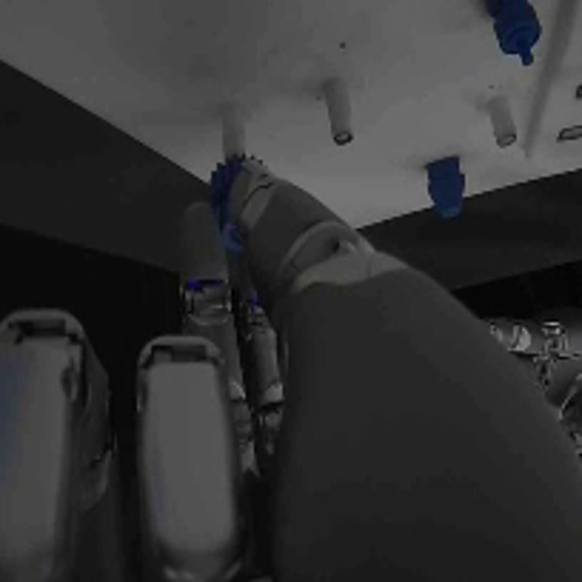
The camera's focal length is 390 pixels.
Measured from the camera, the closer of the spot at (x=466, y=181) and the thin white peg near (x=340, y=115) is the thin white peg near (x=340, y=115).
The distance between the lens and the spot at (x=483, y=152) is 7.5 inches.
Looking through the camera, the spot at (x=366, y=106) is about 5.9 inches away.
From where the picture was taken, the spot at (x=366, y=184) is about 8.5 inches away.
